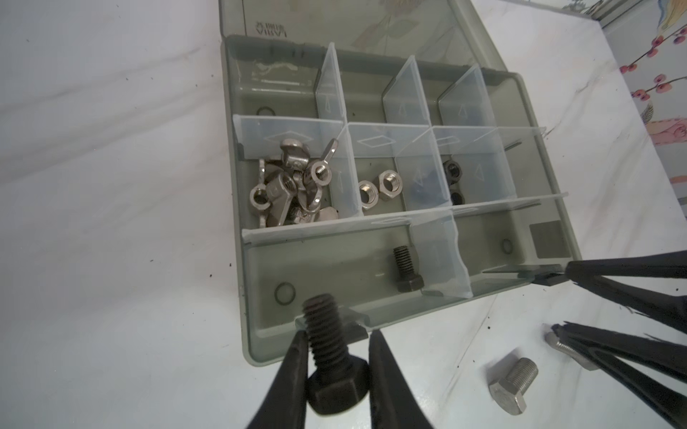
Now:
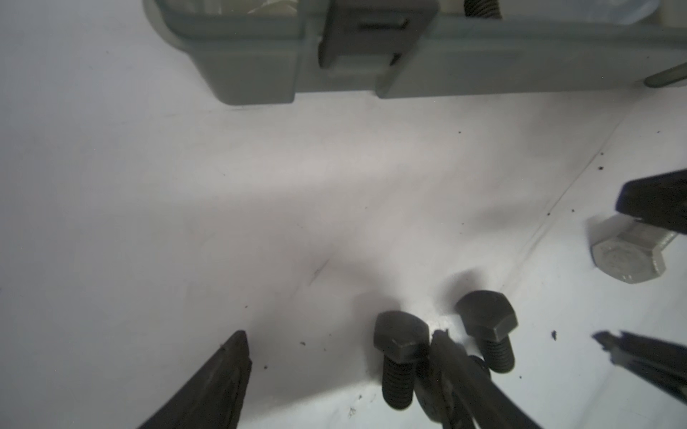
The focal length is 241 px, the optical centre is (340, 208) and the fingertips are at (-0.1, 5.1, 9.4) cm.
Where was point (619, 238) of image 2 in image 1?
[500, 384]
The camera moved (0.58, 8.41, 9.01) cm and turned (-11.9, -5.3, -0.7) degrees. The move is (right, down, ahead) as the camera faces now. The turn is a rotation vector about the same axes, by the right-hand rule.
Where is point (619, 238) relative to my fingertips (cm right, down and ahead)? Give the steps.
Same point in image 1: (500, 384)
Lens distortion: small
Corrected for the turn = (500, 384) rotated by (11.9, 5.3, 0.7) degrees = (510, 326)
Shift in x = 510 − 619 = -109 px
Pixels from centre = 510 − 340 = 170 px
Depth = (focal length × move right − pixels from centre × move ahead) ÷ shift = (241 × 0.58 − 170 × 9.01) ÷ (-109) = (139.78 − 1531.7) ÷ (-109) = -1391.92 ÷ (-109) = 12.8 cm
Right of the camera = (x − centre x) × depth ÷ focal length = (619 − 340) × 12.8 ÷ 241 = 14.8 cm
Down from the camera = (y − centre y) × depth ÷ focal length = (238 − 208) × 12.8 ÷ 241 = 1.6 cm
Offset = (right, down, depth) − fingertips = (14.8, 1.6, 12.8) − (-0.1, 5.1, 9.4) = (14.9, -3.5, 3.4) cm
Would closing now pinch that exact spot? no
